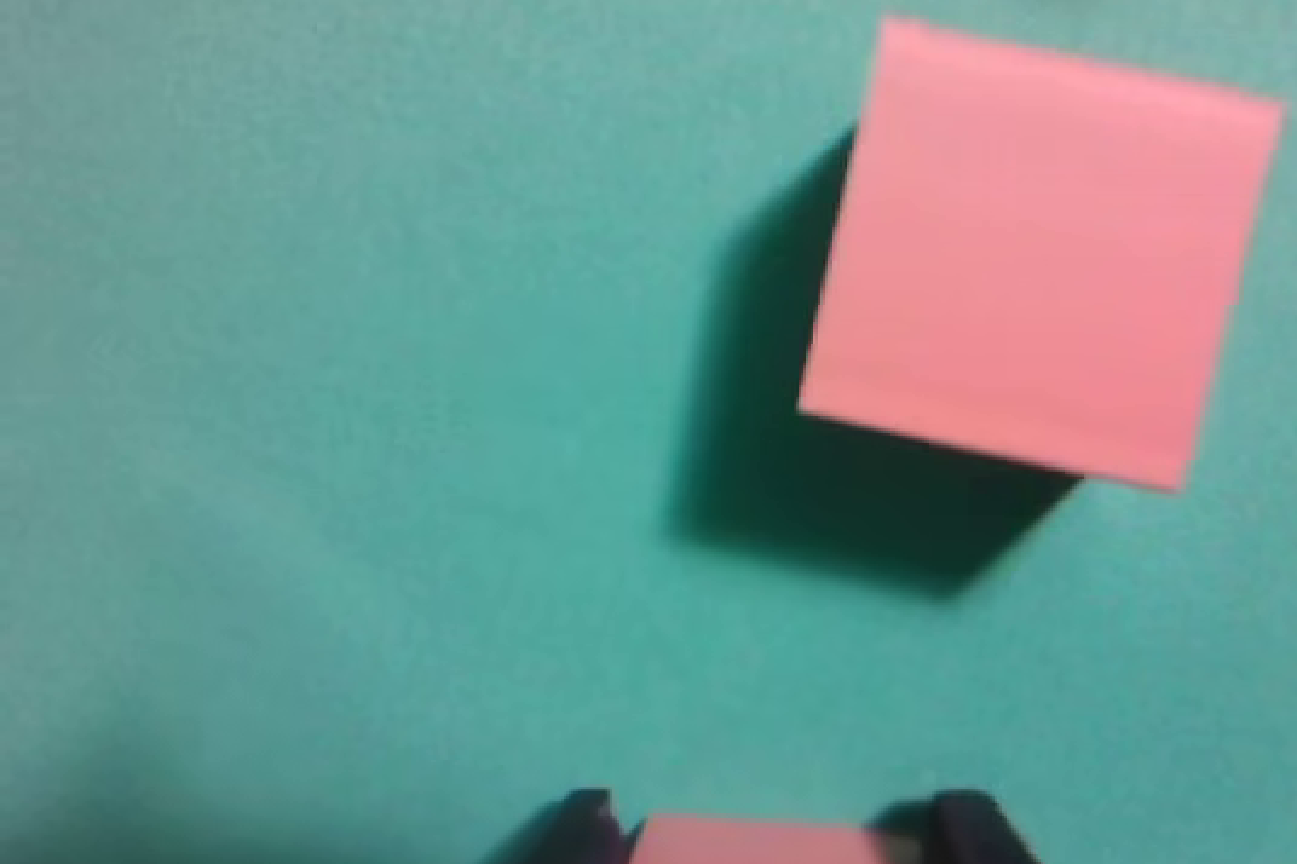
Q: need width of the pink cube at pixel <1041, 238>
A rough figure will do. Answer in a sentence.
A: Side to side, the width of the pink cube at pixel <1041, 238> is about 0.03 m.
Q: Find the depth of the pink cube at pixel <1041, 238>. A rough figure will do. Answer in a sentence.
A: The camera sees the pink cube at pixel <1041, 238> at a depth of 0.09 m.
